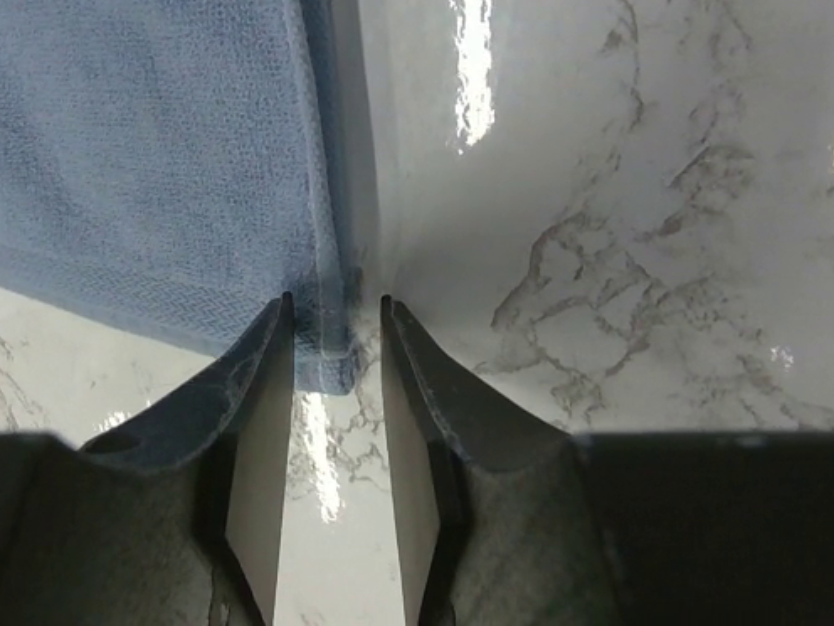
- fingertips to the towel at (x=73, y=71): 9.1 centimetres.
